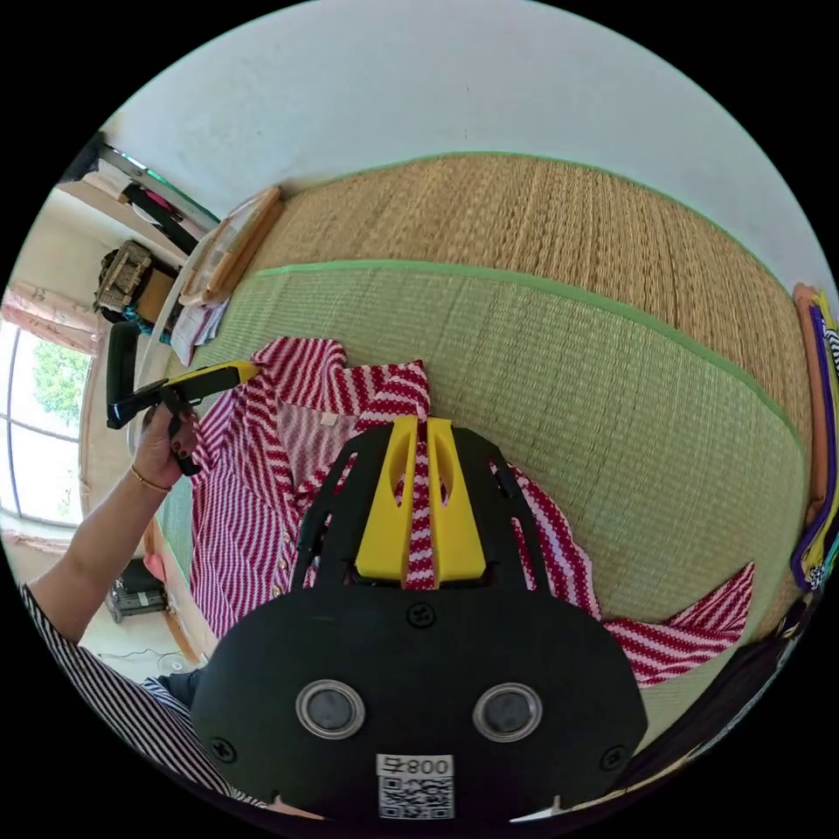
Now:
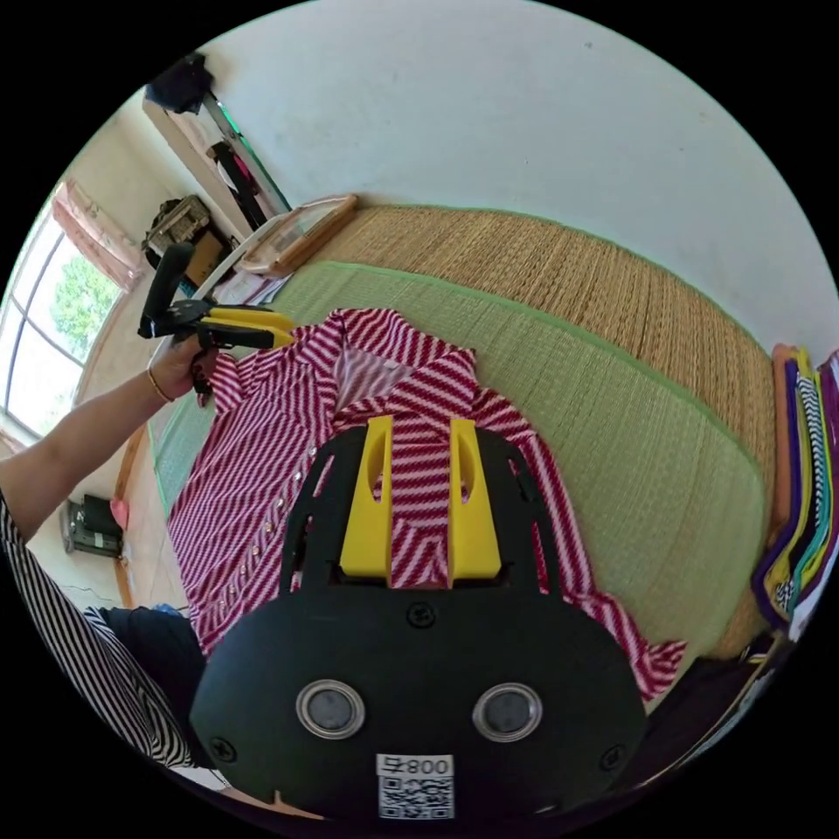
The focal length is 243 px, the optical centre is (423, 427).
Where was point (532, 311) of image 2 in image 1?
[525, 278]
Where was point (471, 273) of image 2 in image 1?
[429, 241]
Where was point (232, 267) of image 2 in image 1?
[177, 304]
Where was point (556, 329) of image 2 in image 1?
[564, 301]
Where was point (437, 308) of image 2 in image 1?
[393, 301]
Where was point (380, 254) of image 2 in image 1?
[314, 246]
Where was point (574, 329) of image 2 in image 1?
[588, 296]
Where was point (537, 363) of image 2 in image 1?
[549, 359]
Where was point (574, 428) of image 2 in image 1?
[612, 451]
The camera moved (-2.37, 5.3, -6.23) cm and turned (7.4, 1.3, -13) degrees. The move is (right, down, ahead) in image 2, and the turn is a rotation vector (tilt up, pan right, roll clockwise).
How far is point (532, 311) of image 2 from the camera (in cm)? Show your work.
In image 1: (525, 278)
Lens distortion: too large to triangulate
Depth ≈ 22.3 cm
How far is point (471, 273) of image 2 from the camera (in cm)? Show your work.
In image 1: (429, 241)
Lens distortion: too large to triangulate
Depth ≈ 26.5 cm
